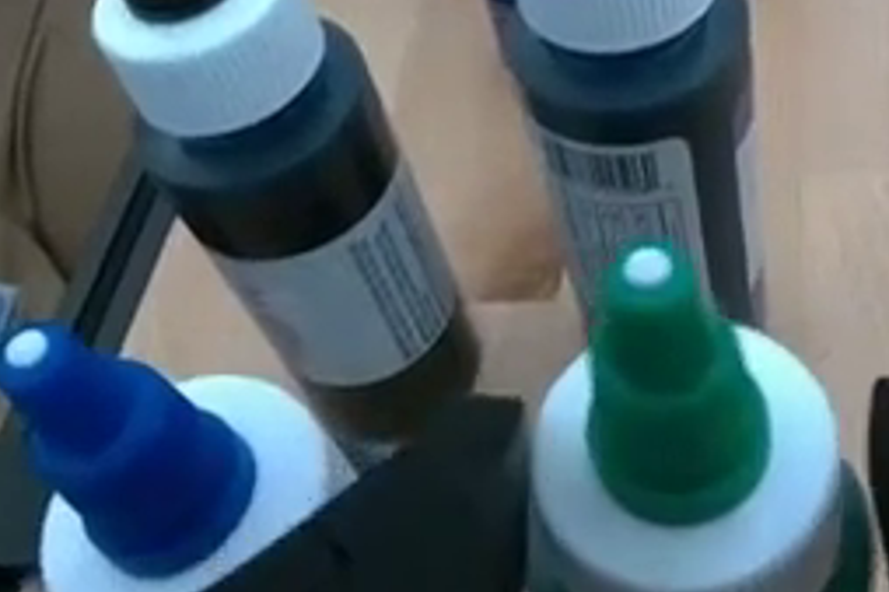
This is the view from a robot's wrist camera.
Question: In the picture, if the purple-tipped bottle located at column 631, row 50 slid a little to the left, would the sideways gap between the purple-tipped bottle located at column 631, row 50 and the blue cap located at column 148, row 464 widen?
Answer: no

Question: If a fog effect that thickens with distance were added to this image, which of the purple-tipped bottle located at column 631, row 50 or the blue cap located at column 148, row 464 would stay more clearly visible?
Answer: the blue cap

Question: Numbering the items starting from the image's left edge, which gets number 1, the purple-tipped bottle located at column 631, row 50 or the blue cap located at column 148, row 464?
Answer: the blue cap

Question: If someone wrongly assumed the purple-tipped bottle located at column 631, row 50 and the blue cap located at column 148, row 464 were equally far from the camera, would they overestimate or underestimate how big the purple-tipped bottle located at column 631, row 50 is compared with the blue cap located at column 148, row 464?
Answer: underestimate

